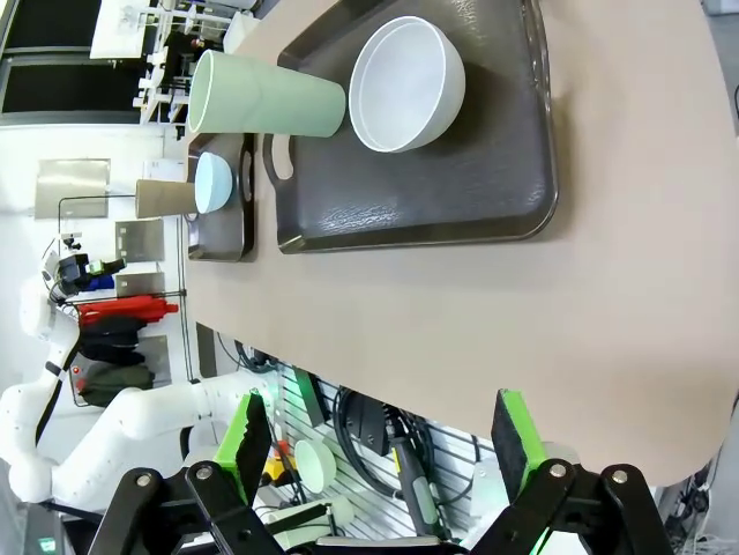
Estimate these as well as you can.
Which lies at a shorter distance from the camera: pixel (561,304) or pixel (51,226)?
pixel (561,304)
Pixel (467,103) closer than pixel (59,101)?
yes
What's the distance from my viewpoint to pixel (680,97)?
Roughly 18.8cm from the viewpoint.
Is pixel (147,315) nearer to the point the photo was taken from than pixel (594,95)?
no
Estimate how far pixel (680,97) lies from pixel (561,304) in the physical scene.
Close to 16.2cm.
What distance separates pixel (467,103) from pixel (594,95)?
11.0cm or so.
How long would a straight line from pixel (59,101) to pixel (51,226) be?
roughly 136.2cm
